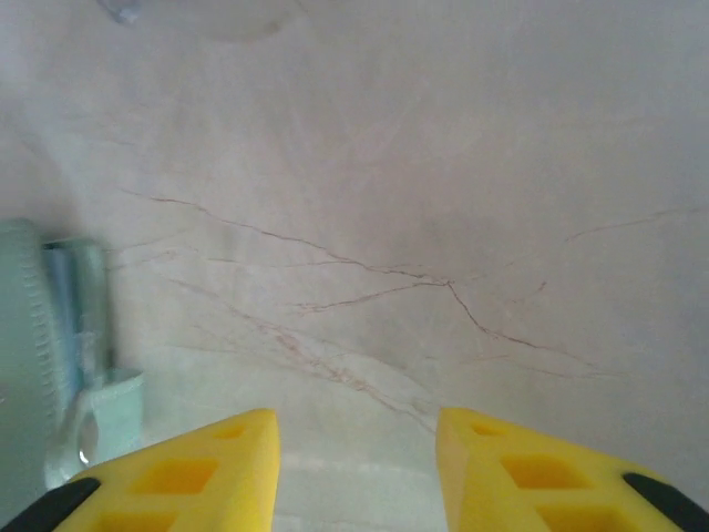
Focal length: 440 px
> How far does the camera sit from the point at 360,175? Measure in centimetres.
About 12.2 cm.
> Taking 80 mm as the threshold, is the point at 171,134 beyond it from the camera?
Yes.
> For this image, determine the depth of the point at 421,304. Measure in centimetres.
About 11.9 cm.
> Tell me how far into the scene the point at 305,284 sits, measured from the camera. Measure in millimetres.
About 125 mm.
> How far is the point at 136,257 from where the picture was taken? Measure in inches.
About 5.4 in.
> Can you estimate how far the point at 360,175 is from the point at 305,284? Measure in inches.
About 1.4 in.
